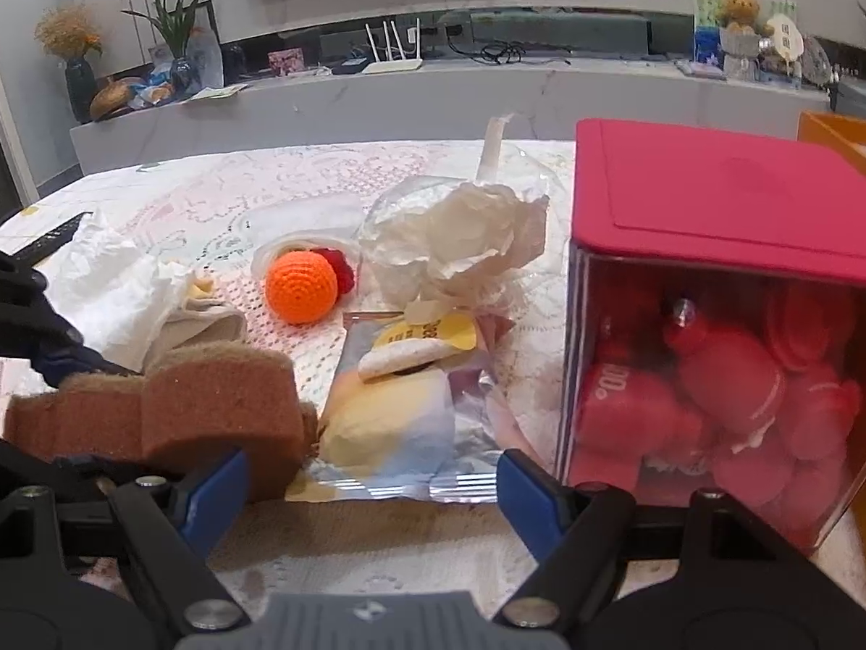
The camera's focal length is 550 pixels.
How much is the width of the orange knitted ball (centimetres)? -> Approx. 4.1 centimetres
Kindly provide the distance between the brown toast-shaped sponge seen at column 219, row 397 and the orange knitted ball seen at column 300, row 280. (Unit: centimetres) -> Approx. 13.8 centimetres
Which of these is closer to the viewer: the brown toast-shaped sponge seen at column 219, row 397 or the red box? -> The red box
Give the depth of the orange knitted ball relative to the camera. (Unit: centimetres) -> Approx. 29.4 centimetres
